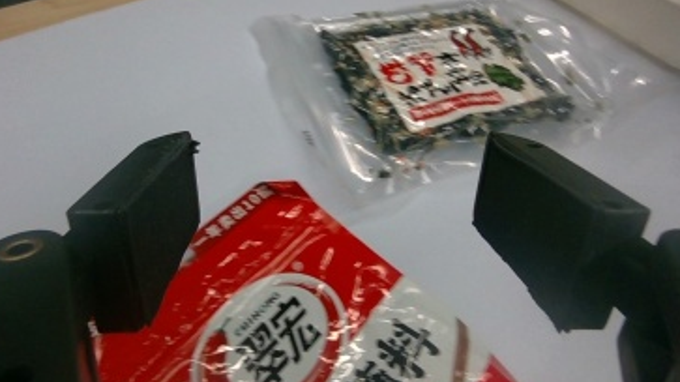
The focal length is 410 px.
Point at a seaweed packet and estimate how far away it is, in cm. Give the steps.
Pixel: (399, 83)
Endpoints: (285, 110), (610, 77)
Size in pixels = sqrt((610 - 285)^2 + (110 - 77)^2) = 327 px
Real size: about 25.8 cm
Distance = focal length * real size / size in pixels = 410 * 25.8 / 327 = 32.3 cm
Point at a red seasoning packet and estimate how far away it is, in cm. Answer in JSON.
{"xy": [295, 321], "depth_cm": 21.2}
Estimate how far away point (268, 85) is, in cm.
31.3
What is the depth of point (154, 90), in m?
0.300
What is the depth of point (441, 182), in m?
0.276
